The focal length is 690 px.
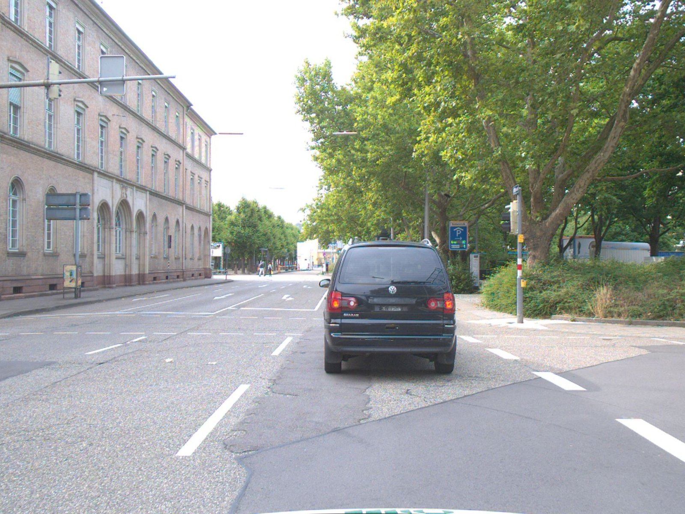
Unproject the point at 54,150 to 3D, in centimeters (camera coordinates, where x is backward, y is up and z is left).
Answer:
(-3126, 453, 1287)

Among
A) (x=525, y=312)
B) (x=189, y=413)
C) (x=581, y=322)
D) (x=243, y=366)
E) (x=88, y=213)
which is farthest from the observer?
(x=88, y=213)

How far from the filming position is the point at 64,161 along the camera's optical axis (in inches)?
1250

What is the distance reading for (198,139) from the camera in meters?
62.1

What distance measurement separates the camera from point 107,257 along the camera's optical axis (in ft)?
125

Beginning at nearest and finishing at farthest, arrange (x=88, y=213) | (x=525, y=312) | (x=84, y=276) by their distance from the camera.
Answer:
(x=525, y=312) → (x=88, y=213) → (x=84, y=276)

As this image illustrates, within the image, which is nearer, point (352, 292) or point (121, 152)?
point (352, 292)

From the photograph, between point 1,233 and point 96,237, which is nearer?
point 1,233

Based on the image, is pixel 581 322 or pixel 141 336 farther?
pixel 581 322

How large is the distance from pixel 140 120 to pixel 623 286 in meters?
32.7

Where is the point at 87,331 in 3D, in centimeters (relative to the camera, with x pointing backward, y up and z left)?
(-1547, -158, 562)

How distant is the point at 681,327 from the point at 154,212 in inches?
1462

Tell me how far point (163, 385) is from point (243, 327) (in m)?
8.29

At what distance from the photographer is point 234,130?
125 feet

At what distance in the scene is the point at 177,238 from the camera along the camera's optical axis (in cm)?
5394

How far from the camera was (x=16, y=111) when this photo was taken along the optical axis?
28.0m

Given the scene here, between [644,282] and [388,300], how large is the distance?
1538cm

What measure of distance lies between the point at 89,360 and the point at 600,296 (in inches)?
519

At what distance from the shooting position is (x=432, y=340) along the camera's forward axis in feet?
27.1

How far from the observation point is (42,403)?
7.39 meters

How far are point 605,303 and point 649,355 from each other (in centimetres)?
712

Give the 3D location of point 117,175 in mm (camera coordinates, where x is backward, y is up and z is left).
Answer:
(-39295, 4365, 12642)

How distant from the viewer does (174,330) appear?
1603cm
